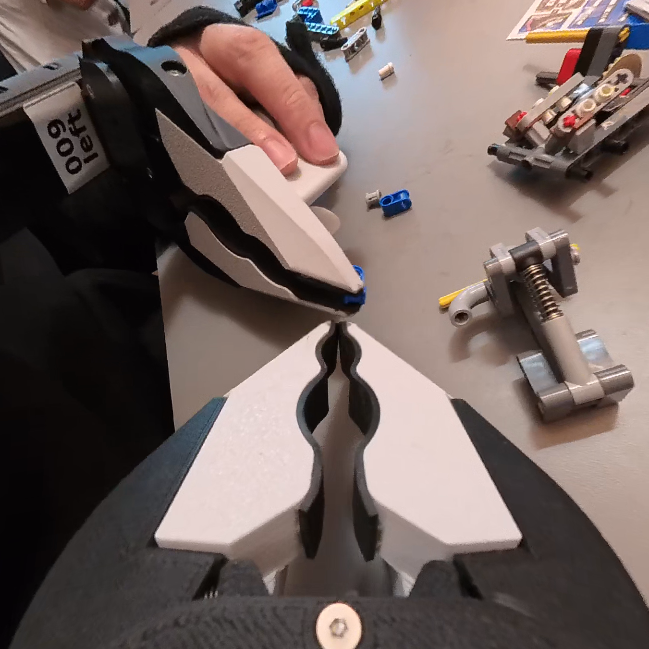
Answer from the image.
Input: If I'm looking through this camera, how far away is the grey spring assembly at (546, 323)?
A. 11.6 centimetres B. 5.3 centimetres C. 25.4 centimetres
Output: A. 11.6 centimetres
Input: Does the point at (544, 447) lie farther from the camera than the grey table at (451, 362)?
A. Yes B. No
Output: B. No
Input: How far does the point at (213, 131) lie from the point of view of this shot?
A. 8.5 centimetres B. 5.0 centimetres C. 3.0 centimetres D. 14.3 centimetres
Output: D. 14.3 centimetres
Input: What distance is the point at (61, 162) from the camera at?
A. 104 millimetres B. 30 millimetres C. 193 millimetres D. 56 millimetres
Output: C. 193 millimetres
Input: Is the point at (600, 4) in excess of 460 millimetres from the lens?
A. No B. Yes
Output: A. No
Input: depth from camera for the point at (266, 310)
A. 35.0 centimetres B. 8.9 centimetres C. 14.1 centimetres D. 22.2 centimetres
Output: D. 22.2 centimetres
